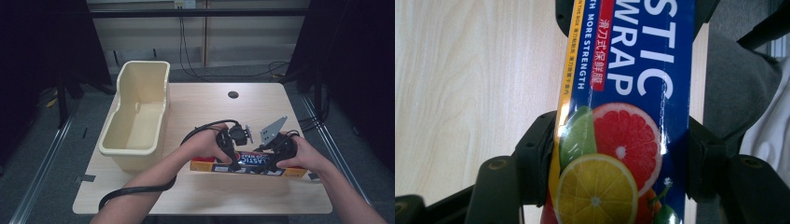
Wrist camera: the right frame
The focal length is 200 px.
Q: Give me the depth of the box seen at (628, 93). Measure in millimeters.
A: 75 mm or so.
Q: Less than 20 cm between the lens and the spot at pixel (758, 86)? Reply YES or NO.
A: NO
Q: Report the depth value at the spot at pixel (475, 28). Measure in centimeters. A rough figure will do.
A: That's 19 cm.
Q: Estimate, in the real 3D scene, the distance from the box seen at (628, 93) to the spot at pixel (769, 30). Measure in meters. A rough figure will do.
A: 0.56 m
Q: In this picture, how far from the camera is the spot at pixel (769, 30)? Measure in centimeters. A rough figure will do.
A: It's roughly 44 cm from the lens.
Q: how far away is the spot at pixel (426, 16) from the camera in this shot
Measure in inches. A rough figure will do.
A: It's about 7 in away.
